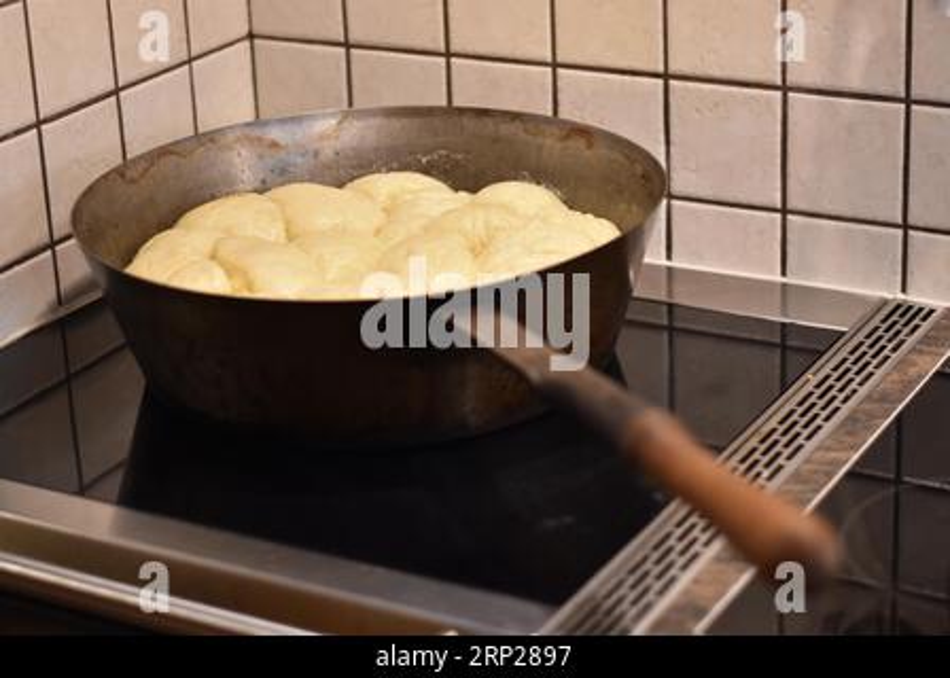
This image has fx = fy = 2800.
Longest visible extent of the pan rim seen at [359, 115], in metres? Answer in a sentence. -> The true length of the pan rim seen at [359, 115], not its pixel size, is 0.292 m.
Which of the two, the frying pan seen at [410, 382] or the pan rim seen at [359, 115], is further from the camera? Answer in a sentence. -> In this photo, of the frying pan seen at [410, 382] and the pan rim seen at [359, 115], the more distant one is the pan rim.
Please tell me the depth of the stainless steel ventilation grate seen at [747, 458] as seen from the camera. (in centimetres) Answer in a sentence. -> The camera is separated from the stainless steel ventilation grate seen at [747, 458] by 123.9 cm.
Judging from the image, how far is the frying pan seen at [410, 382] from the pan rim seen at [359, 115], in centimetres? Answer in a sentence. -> Going straight from the frying pan seen at [410, 382] to the pan rim seen at [359, 115] covers 24.2 cm.
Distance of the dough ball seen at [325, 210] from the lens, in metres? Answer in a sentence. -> From where the picture was taken, the dough ball seen at [325, 210] is about 1.347 m away.
